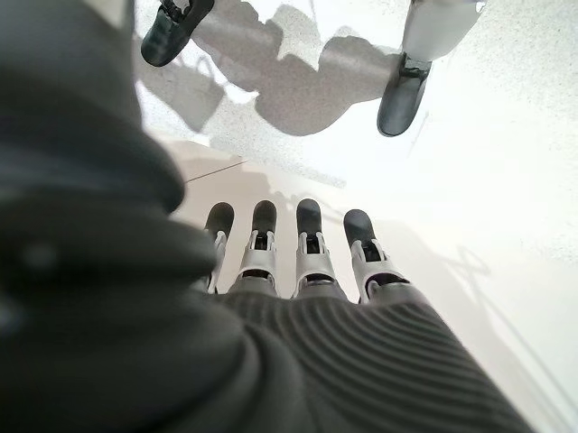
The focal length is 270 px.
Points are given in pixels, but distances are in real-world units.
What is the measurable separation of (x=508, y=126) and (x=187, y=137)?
59.1cm

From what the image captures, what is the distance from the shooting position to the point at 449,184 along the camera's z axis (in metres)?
0.497

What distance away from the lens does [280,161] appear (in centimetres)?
52.7

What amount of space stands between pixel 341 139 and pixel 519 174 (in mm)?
324

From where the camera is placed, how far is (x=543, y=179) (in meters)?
0.470

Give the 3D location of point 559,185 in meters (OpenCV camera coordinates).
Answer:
(0.532, -0.060, 0.468)

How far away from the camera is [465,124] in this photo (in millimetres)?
474

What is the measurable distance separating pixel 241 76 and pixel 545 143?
560 millimetres

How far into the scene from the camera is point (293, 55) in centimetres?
48.6

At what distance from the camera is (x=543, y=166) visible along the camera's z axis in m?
0.467

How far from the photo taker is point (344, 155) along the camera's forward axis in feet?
1.675

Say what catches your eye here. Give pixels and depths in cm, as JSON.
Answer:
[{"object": "pale floor", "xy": [506, 136], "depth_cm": 46.7}]

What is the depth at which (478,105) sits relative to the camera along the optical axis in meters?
0.464

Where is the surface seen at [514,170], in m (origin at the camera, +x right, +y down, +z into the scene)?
(0.450, -0.087, 0.476)

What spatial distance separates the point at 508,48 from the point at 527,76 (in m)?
0.059
